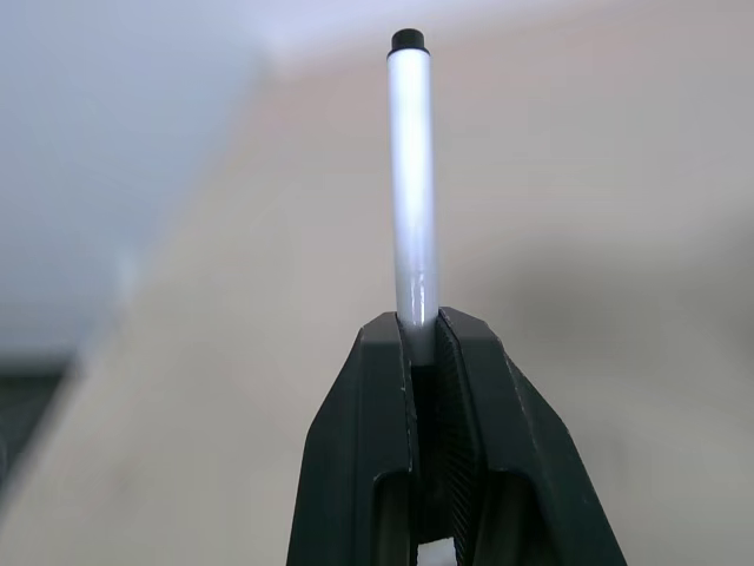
**Question:** How long would the white marker be if I held it up to a ruler? (Unit: millimetres)
**Answer:** About 71 millimetres, I think.

